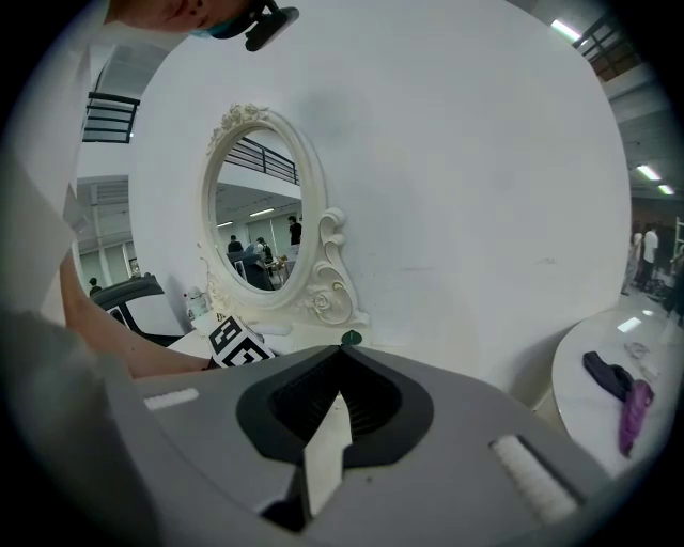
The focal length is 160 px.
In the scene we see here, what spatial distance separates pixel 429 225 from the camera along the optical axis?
1.173 ft

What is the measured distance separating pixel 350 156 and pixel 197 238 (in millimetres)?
691

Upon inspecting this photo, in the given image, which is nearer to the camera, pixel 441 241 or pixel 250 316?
pixel 441 241

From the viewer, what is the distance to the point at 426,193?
0.34 metres

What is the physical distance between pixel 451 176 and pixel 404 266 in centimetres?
25.1

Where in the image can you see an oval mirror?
(257,224)

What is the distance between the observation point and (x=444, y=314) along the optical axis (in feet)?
1.33

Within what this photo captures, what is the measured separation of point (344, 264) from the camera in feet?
1.46

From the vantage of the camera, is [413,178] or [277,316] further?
[277,316]

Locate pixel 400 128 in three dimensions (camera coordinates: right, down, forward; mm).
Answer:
(143, -334, 301)

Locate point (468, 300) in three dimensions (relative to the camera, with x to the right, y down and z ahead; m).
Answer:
(0.356, 0.089, 0.376)

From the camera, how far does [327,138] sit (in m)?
0.35

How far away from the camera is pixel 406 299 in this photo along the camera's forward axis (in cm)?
42.6

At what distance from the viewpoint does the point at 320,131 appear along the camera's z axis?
1.133 feet

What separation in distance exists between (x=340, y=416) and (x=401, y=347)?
27.8 centimetres

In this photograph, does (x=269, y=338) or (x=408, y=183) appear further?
(x=269, y=338)

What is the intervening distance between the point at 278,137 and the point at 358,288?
0.50 meters

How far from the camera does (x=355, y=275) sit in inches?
17.58
